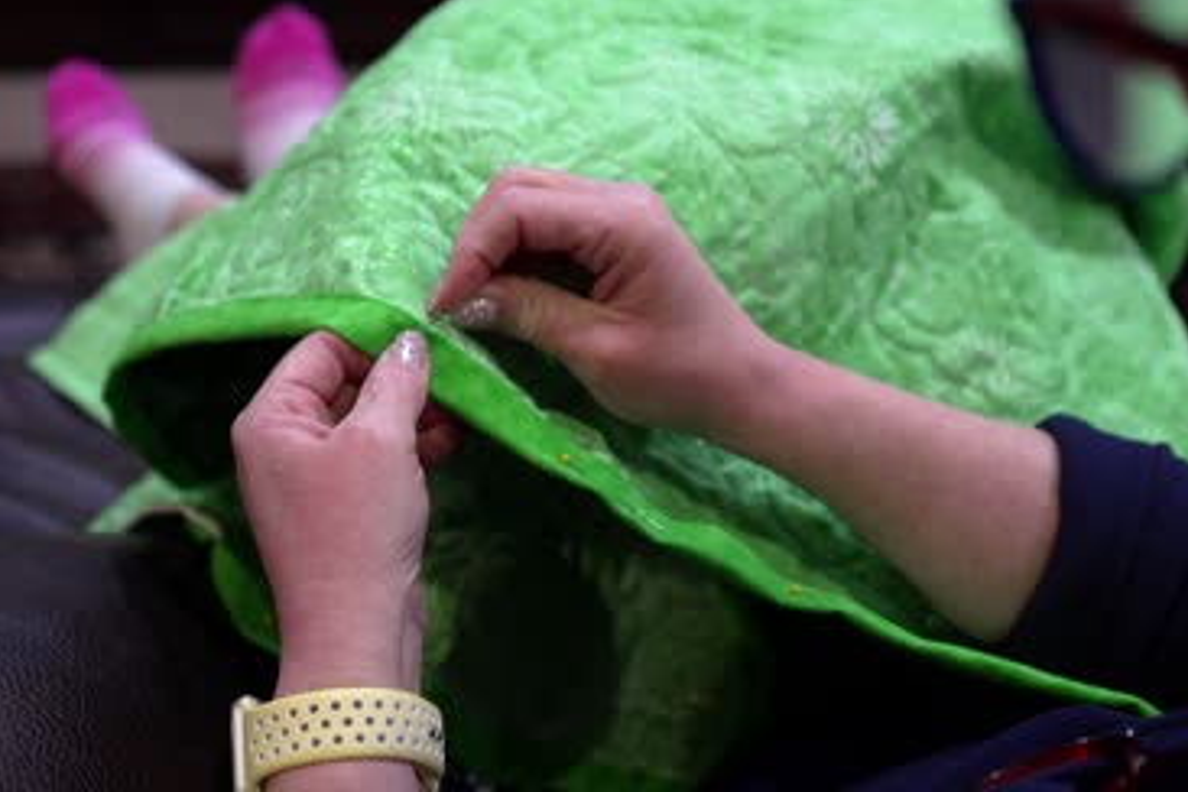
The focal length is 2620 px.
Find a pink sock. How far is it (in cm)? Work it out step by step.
Position in the image: (118, 157)
Edges: (50, 73), (173, 225)
Span in the image = sqrt((173 - 50)^2 + (225 - 73)^2) = 196 px
Real span: about 14.5 cm
Distance = focal length * real span / span in the image = 2620 * 14.5 / 196 = 193.8 cm
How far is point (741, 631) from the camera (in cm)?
119.6
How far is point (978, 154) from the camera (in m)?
1.355
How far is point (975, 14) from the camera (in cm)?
139.4
